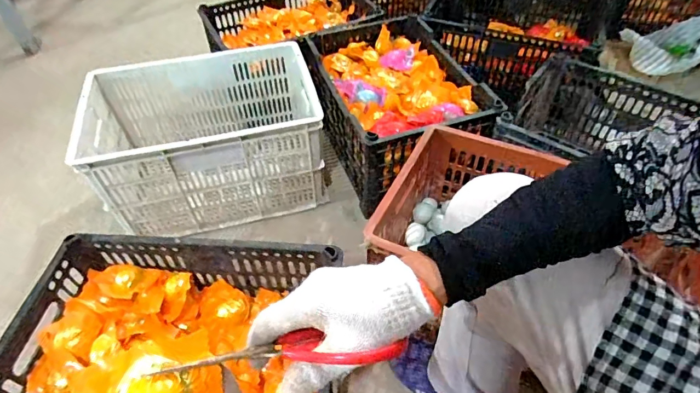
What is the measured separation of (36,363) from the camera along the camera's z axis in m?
0.606

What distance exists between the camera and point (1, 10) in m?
1.383

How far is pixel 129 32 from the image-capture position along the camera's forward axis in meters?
1.831

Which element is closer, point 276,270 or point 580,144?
point 276,270

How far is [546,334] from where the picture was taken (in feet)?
1.258

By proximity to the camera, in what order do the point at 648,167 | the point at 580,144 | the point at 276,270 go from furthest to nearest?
the point at 580,144
the point at 276,270
the point at 648,167

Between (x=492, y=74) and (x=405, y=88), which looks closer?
(x=405, y=88)

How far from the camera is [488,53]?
3.732 feet

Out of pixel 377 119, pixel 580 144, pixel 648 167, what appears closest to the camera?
pixel 648 167

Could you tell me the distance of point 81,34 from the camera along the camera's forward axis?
68.23 inches

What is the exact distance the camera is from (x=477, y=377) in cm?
52.6

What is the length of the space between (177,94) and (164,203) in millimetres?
297

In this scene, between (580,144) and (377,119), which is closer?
(377,119)

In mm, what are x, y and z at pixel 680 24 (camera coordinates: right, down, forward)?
(985, -512, 1262)

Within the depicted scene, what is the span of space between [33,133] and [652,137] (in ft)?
4.479

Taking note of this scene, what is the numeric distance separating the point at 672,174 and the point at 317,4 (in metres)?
1.187

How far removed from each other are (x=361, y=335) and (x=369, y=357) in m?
0.016

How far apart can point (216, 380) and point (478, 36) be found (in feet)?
3.498

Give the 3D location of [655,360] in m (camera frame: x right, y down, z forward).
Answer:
(0.261, 0.140, 0.361)

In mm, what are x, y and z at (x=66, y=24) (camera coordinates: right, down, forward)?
(-1136, -689, 1691)

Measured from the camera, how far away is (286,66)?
3.425ft

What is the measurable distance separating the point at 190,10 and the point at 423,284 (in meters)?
1.953

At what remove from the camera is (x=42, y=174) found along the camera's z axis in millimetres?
1071
